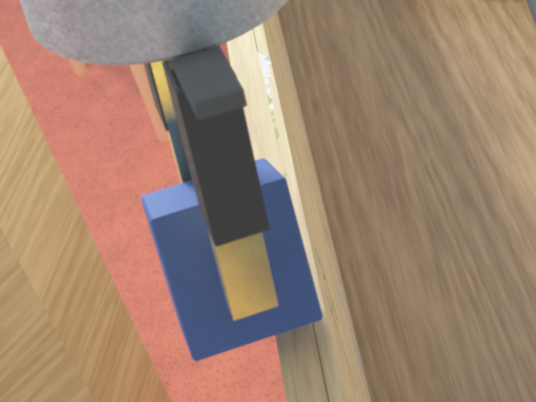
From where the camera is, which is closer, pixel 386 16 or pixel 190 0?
pixel 190 0

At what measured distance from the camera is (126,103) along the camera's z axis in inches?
92.53

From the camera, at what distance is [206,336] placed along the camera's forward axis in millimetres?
393

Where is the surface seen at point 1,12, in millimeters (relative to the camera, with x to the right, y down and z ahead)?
(-658, -466, 2807)

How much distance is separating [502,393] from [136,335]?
3.130ft

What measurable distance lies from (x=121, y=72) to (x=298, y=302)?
209.9 cm

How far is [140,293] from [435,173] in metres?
1.141

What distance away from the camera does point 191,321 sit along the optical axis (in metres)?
0.391

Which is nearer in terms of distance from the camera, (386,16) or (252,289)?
(252,289)

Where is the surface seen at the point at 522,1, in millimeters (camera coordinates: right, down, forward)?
(214, -169, 961)

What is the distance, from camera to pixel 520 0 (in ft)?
3.158

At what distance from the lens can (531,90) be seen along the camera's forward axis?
867mm

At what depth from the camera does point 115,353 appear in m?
1.491

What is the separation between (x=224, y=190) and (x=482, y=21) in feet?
2.182

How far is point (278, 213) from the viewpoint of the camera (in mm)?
388

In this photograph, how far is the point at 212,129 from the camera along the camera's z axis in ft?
1.055

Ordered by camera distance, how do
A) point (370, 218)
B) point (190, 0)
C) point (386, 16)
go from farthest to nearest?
point (386, 16), point (370, 218), point (190, 0)
